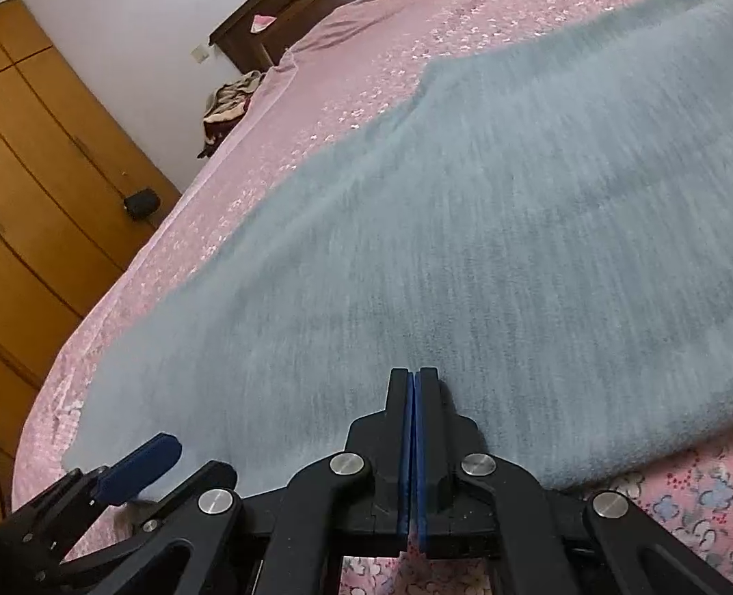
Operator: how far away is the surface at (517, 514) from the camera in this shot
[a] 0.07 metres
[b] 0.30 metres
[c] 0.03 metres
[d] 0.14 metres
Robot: [a] 0.07 metres
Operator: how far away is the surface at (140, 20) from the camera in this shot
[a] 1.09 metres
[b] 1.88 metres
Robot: [b] 1.88 metres
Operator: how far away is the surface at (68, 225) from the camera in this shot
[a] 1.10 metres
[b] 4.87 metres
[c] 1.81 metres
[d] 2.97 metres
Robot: [c] 1.81 metres
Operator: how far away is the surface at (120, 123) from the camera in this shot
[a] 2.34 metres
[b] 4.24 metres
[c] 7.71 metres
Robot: [a] 2.34 metres
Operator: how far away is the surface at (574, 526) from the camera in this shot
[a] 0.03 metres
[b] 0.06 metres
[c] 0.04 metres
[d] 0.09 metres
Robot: [b] 0.06 metres
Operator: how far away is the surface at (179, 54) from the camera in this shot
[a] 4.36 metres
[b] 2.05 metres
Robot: [b] 2.05 metres
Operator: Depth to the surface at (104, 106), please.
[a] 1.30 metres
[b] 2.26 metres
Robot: [b] 2.26 metres
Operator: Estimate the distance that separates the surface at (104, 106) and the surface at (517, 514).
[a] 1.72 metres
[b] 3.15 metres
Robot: [b] 3.15 metres
